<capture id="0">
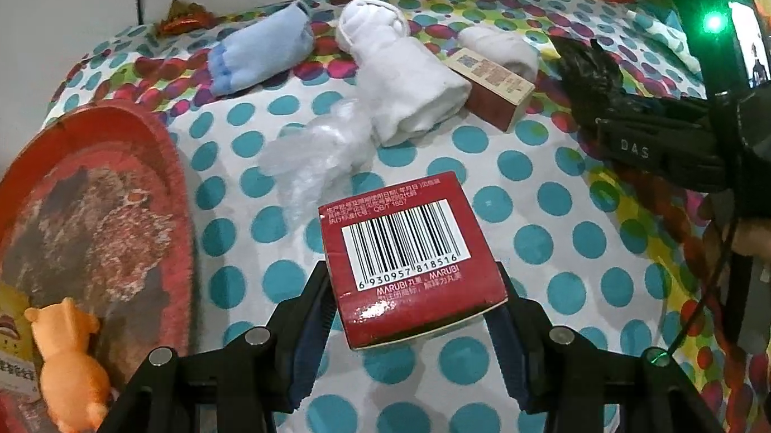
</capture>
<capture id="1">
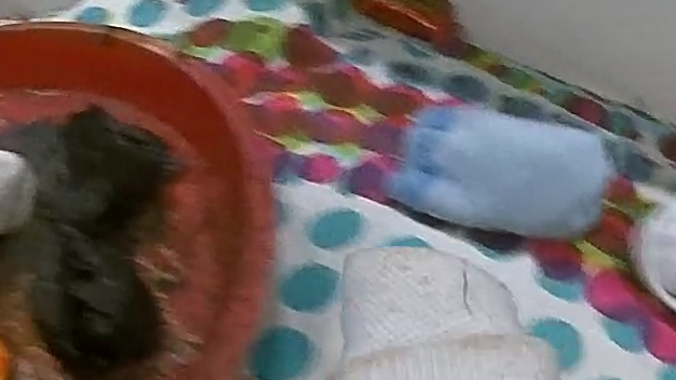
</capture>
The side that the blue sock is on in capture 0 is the left.
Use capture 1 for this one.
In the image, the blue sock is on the right.
